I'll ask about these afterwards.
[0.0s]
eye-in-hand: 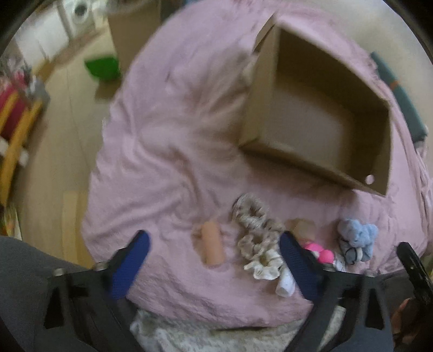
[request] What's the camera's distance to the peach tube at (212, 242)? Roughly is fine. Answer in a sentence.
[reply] The camera depth at the peach tube at (212, 242) is 7 inches.
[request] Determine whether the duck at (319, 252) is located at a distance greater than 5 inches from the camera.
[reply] Yes.
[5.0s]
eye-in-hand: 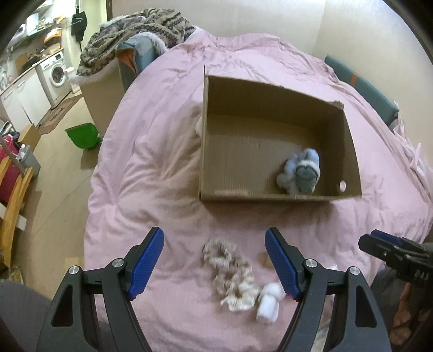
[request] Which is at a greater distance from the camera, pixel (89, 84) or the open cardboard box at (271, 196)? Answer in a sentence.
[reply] Comparing pixel (89, 84) with the open cardboard box at (271, 196), the object at greater depth is pixel (89, 84).
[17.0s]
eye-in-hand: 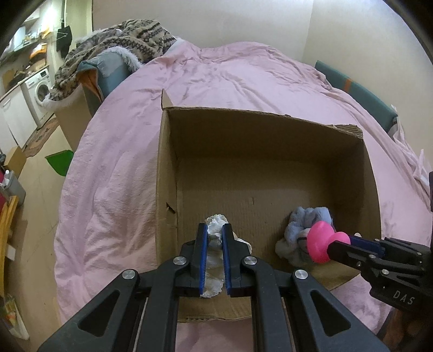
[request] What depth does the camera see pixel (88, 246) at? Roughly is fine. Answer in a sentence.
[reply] Seen from the camera, pixel (88, 246) lies at a depth of 7 inches.
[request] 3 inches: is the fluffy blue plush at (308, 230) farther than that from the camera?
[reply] Yes.
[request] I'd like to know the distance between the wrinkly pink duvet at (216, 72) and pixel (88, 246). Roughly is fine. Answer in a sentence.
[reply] The distance of the wrinkly pink duvet at (216, 72) from pixel (88, 246) is about 37 inches.
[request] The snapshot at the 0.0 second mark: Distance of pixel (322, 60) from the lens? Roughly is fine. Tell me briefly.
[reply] Looking through the camera, pixel (322, 60) is about 6 inches away.
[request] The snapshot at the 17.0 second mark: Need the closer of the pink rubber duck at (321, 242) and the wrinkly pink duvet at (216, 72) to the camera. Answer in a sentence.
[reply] Of the pink rubber duck at (321, 242) and the wrinkly pink duvet at (216, 72), the one in front from the camera's view is the pink rubber duck.
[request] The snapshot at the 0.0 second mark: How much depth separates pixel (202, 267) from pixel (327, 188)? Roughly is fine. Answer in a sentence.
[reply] Pixel (327, 188) is farther from the camera than pixel (202, 267) by 2 inches.
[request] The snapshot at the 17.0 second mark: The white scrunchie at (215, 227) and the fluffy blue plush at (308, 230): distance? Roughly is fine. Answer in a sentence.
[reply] As the crow flies, the white scrunchie at (215, 227) to the fluffy blue plush at (308, 230) is 5 inches.
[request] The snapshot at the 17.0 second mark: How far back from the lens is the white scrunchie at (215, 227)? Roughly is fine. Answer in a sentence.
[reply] The distance between the lens and the white scrunchie at (215, 227) is 5 inches.
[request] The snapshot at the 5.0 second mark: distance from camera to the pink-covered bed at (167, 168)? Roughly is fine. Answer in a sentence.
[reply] The distance between the camera and the pink-covered bed at (167, 168) comes out to 12 inches.
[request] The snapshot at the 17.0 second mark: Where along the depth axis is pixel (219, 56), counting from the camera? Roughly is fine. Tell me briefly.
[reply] The distance between the lens and pixel (219, 56) is 40 inches.
